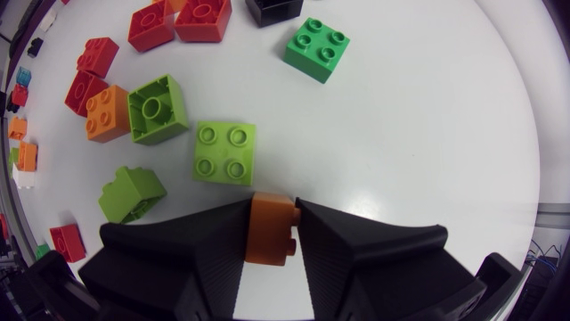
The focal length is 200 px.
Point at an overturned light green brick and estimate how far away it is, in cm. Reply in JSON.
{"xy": [158, 108], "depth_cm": 10.6}
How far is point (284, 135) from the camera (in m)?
0.12
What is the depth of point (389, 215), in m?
0.12
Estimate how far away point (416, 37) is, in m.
0.14
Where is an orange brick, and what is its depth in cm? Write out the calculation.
Location: (270, 227)
Endpoints: (248, 226), (291, 232)
Span in pixels = √((291 - 248)² + (232 - 226)²) = 43 px
Real span ≈ 1.9 cm
Depth = focal length × real span / span in pixels = 200 × 1.9 / 43 = 8.8 cm
